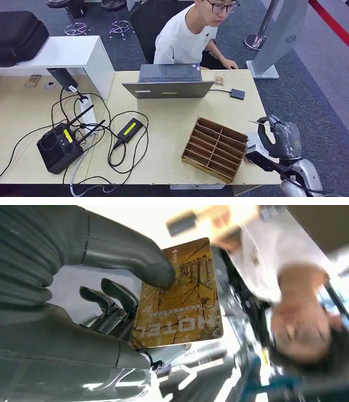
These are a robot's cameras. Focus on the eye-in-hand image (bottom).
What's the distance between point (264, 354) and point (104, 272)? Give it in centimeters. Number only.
200.8
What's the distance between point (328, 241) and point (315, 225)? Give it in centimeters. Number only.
3.0
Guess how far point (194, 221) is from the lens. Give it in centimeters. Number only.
41.9
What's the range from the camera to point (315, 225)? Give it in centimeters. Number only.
23.7
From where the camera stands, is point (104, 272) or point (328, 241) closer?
point (328, 241)
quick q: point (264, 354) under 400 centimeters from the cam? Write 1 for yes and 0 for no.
1
